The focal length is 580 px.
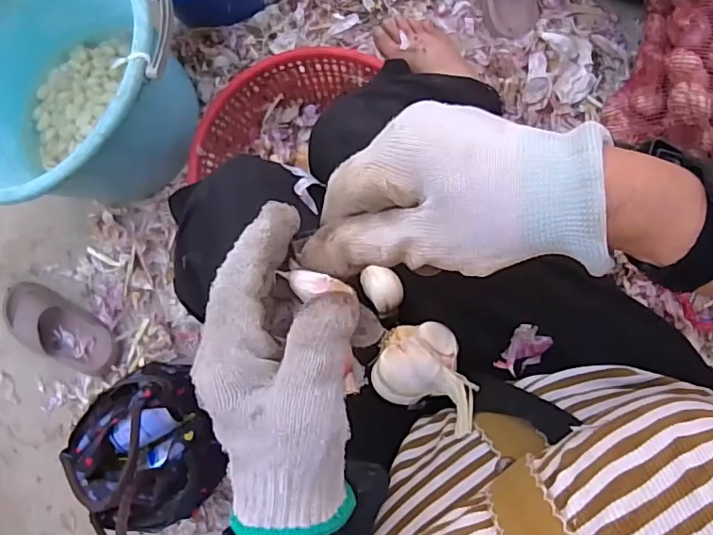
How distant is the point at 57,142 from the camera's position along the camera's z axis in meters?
0.782

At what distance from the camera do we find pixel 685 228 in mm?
206

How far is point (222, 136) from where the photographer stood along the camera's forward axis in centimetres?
78.0

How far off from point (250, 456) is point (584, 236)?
0.169 meters

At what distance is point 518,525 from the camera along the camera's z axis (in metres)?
0.212

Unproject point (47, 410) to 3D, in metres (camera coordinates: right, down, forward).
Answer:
(-0.510, 0.224, 0.838)

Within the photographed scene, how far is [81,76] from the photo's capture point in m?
0.771

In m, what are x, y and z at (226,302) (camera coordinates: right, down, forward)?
(-0.054, 0.014, 0.239)

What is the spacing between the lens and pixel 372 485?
1.058ft

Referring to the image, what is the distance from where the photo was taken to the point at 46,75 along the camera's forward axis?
75.8cm

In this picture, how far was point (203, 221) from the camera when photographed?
41.4 cm

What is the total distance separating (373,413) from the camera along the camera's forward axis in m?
0.376

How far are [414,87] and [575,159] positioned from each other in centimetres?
31.0

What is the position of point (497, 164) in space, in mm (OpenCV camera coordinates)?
(52, -39, 209)

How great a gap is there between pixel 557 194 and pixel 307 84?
62.6 centimetres

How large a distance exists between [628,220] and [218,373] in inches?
7.06
